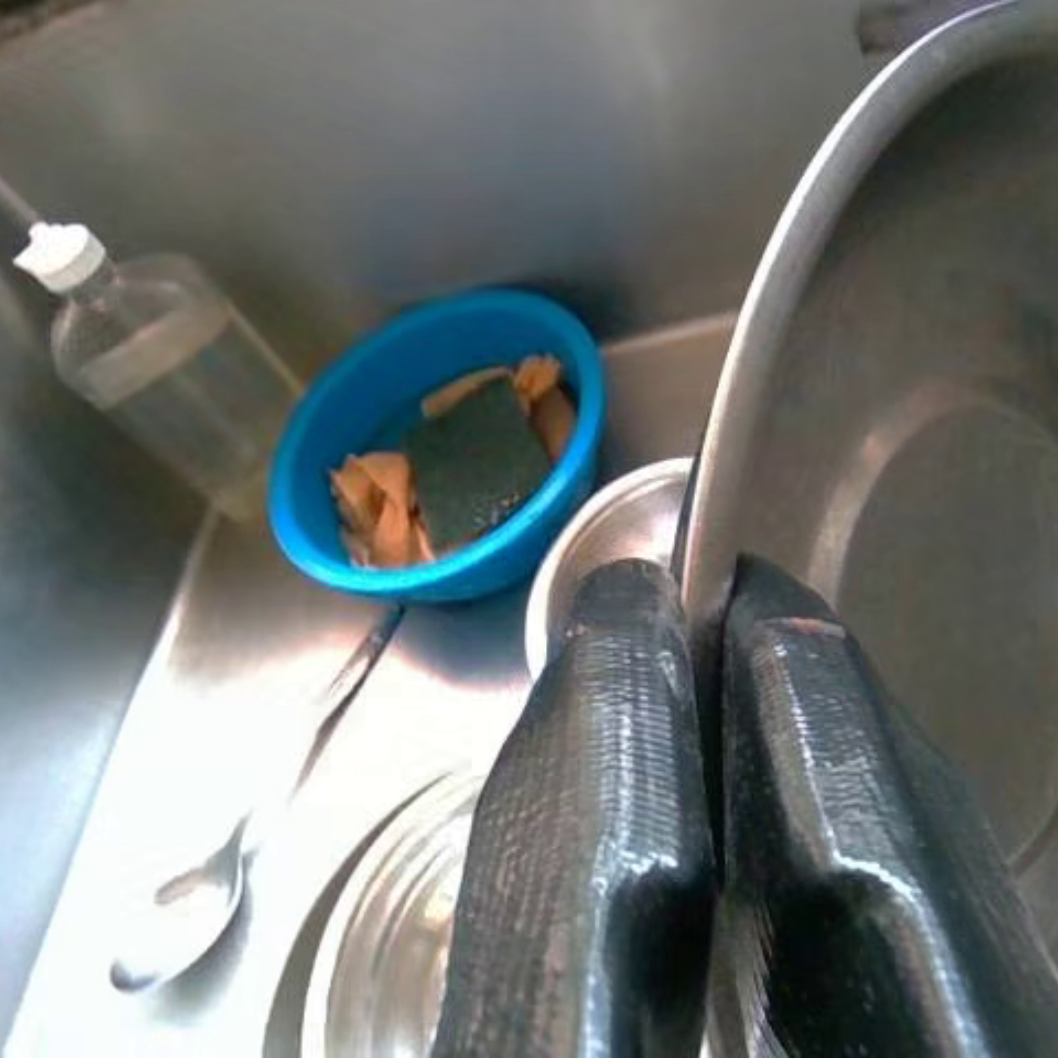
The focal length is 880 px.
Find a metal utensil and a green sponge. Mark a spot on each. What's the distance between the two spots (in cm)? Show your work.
Metal utensil: pixel (195, 904), depth ≈ 34.1 cm
Green sponge: pixel (477, 457), depth ≈ 40.4 cm
Gap across the image ≈ 20.8 cm
Depth gap = 40.4 - 34.1 = 6.3 cm
Straight-line distance = √(gap across the image² + depth gap²) = √(20.8² + 6.3²) = 21.7 cm
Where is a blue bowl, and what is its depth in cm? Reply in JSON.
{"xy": [360, 406], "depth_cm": 43.1}
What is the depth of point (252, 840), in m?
0.35
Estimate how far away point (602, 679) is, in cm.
6.9
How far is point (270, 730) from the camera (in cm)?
38.1
